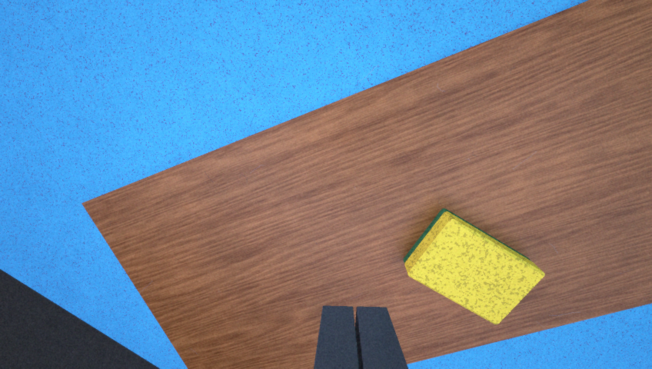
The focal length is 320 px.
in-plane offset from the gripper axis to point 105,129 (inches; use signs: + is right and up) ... [-8, 1]
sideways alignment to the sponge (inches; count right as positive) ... 4
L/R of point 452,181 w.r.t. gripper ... right
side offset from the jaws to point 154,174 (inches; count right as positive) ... -6
